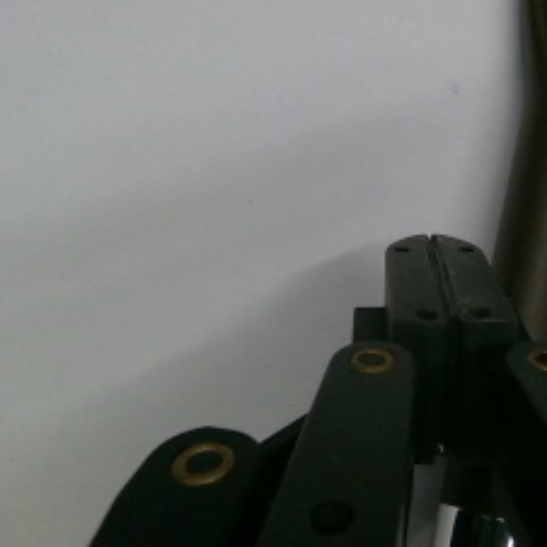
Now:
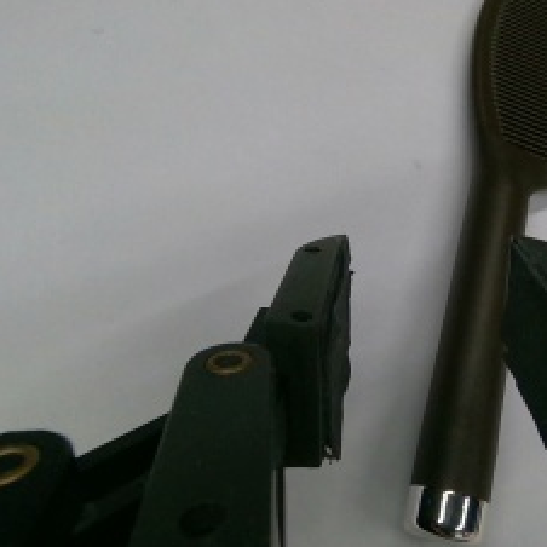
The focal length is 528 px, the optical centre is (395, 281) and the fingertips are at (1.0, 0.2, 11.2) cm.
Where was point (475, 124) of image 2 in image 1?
[530, 37]
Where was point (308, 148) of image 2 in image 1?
[317, 66]
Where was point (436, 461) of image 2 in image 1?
[478, 478]
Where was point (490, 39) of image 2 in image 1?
out of view
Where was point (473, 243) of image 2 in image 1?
[528, 188]
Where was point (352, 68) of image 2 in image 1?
out of view
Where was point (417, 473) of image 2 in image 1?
[448, 488]
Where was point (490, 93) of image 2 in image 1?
out of view
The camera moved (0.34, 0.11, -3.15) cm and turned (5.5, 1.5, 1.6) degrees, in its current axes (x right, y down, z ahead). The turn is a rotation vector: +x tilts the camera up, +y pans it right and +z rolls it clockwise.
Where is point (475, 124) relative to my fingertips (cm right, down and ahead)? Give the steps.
Match in image 1: (530, 37)
Lens distortion: small
Corrected for the turn = (530, 37) rotated by (-5.5, -1.5, -1.6) degrees = (505, 94)
Disparity in x = 505 - 475 = 30 px
Pixels from centre = 505 - 395 = 110 px
Depth = (focal length × move right - pixels from centre × move ahead) / disparity = (528 × 0.34 - 110 × (-3.15)) / 30 = (179.52 - (-346.5)) / 30 = 526.02 / 30 = 17.5 cm
Right of the camera = (x - centre x) × depth / focal length = (475 - 395) × 17.5 / 528 = 2.7 cm
Down from the camera = (y - centre y) × depth / focal length = (124 - 281) × 17.5 / 528 = -5.2 cm
From the fingertips = (right, down, depth) - fingertips = (2.7, -5.2, 17.5) - (1.0, 0.2, 11.2) = (1.7, -5.4, 6.3) cm
Is that point where the fingertips would close? no
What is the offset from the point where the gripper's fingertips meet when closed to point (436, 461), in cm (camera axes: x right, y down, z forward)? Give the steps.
Match in image 1: (478, 478)
Lens distortion: small
Corrected for the turn = (478, 478) rotated by (-5.5, -1.5, -1.6) degrees = (473, 535)
Disparity in y = 535 - 461 = 74 px
Pixels from centre = 535 - 281 = 254 px
Depth = (focal length × move down - pixels from centre × move ahead) / disparity = (528 × 0.11 - 254 × (-3.15)) / 74 = (58.08 - (-800.1)) / 74 = 858.18 / 74 = 11.6 cm
Right of the camera = (x - centre x) × depth / focal length = (436 - 395) × 11.6 / 528 = 0.9 cm
Down from the camera = (y - centre y) × depth / focal length = (461 - 281) × 11.6 / 528 = 4.0 cm
From the fingertips = (right, down, depth) - fingertips = (0.9, 4.0, 11.6) - (1.0, 0.2, 11.2) = (-0.1, 3.8, 0.4) cm
Is that point where the fingertips would close? no
